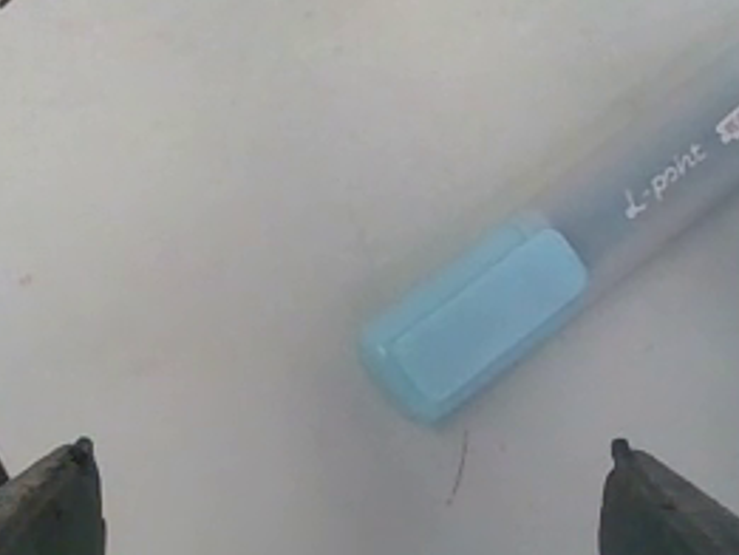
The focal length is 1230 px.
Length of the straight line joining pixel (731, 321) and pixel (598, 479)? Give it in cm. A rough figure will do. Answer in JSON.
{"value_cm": 4}

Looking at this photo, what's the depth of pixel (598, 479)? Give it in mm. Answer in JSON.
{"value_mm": 257}

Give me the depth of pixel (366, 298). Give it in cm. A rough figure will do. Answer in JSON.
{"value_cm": 25}

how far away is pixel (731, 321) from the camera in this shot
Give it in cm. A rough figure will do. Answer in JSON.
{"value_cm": 26}

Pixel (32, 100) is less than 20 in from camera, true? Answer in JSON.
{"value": true}

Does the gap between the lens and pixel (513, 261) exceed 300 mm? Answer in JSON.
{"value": false}

